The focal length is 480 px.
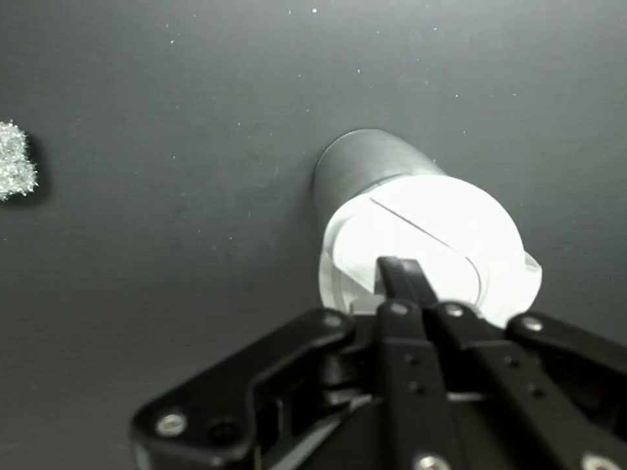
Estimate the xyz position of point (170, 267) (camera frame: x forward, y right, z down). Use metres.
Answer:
(0.456, -0.136, 0.031)

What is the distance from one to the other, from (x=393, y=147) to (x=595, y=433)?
251mm

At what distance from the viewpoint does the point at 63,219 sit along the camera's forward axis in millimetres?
443

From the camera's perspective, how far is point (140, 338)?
47.7 centimetres

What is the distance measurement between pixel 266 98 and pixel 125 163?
0.139 metres

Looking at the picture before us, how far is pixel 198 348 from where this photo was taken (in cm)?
48.1

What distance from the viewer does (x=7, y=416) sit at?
50.3 centimetres

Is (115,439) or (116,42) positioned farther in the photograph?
(116,42)

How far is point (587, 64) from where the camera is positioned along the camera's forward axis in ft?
1.325

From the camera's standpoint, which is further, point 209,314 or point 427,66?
point 209,314

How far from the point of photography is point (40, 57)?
402mm

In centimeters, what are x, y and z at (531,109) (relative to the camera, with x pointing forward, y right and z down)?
(41.4, 18.9, -10.9)

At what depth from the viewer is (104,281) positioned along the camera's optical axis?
46.0cm

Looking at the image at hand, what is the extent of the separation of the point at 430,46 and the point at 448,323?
337 millimetres

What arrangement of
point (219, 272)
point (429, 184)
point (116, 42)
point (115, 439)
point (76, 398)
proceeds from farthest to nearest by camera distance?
point (76, 398), point (219, 272), point (116, 42), point (429, 184), point (115, 439)

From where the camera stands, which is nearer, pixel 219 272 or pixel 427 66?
pixel 427 66

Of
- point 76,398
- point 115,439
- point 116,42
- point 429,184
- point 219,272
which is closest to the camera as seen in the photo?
point 115,439

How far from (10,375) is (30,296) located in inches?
3.72

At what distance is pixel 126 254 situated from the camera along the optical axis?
0.453m

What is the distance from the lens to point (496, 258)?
19.8 cm

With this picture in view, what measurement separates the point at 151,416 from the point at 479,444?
0.193 ft

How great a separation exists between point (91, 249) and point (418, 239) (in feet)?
1.182

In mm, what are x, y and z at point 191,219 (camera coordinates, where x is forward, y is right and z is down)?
(442, -112, -15)
